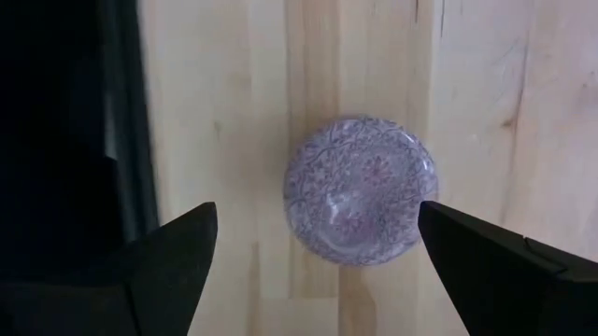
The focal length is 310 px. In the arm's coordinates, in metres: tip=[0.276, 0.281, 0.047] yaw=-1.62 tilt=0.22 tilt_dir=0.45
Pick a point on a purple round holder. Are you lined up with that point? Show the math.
Purple round holder: pixel (360, 189)
Going straight down, the gripper lands at: (328, 205)
Gap right in the picture ~ 0.013 m
Gap up in the picture ~ 0.007 m
Picture right, in the arm's axes = (cos(yaw), sin(yaw)) = (cos(-1.62), sin(-1.62)) = (-0.049, -0.999)
Picture up, in the arm's axes = (-sin(yaw), cos(yaw)) = (0.999, -0.049)
Move = gap right * picture right + gap up * picture up = 0.013 * (-0.049, -0.999) + 0.007 * (0.999, -0.049) = (0.006, -0.013) m
Target = tip + move = (0.276, 0.281) + (0.006, -0.013) = (0.282, 0.268) m
Length of the move = sqrt(0.006**2 + (-0.013)**2) = 0.014 m
Lined up (within 0.02 m)? 0.014 < 0.02, so yes
